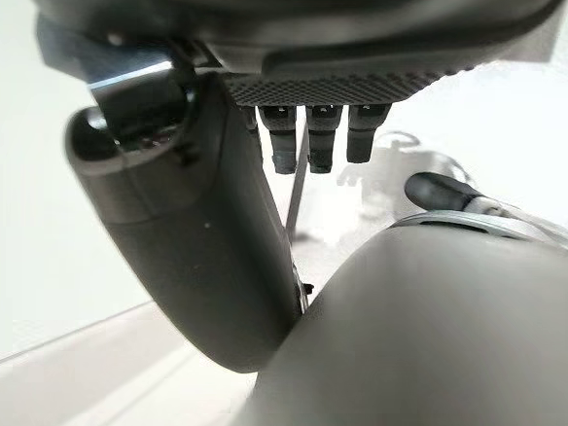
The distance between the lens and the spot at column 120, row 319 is 316 millimeters.
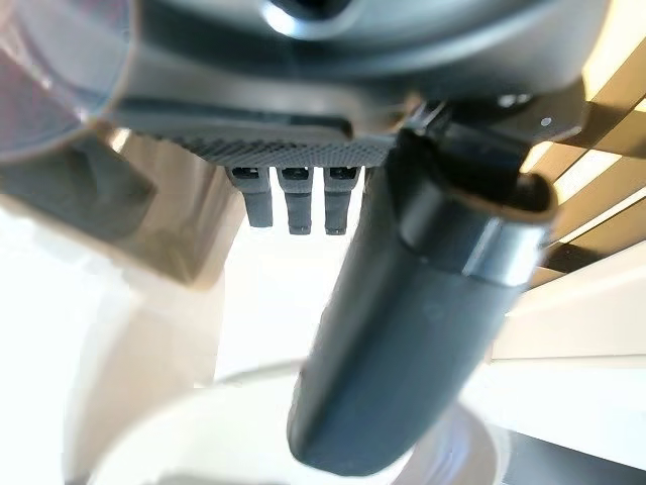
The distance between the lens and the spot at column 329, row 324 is 68 millimeters.
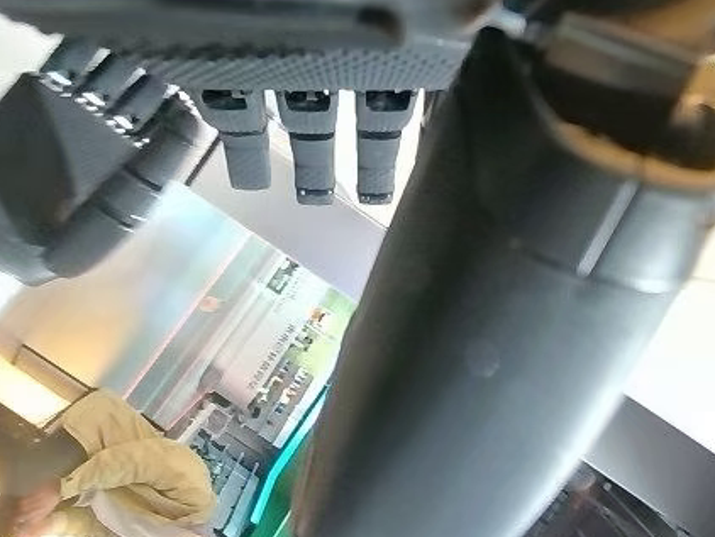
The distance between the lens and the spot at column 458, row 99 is 61 millimeters.
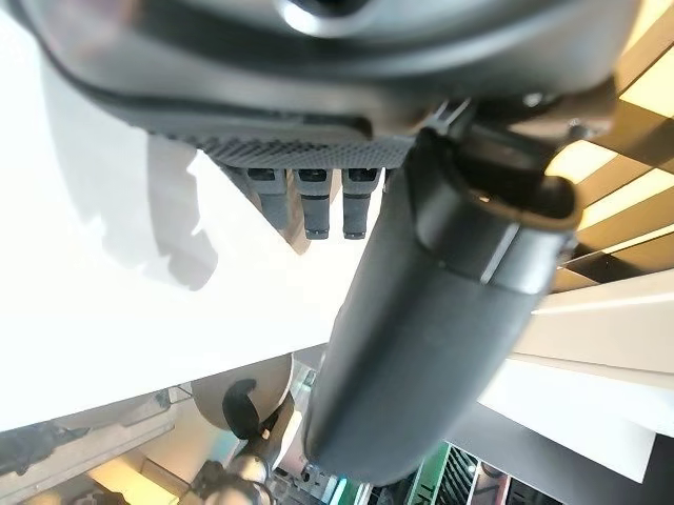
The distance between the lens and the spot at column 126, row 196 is 81 millimeters.
